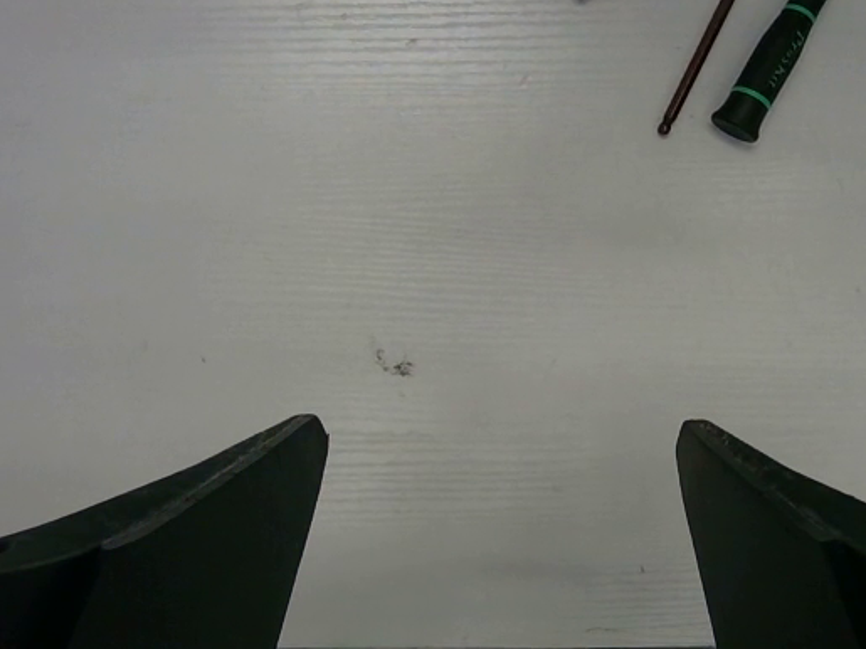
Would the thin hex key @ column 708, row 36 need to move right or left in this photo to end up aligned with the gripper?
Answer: left
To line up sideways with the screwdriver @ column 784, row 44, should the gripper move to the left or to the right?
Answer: right
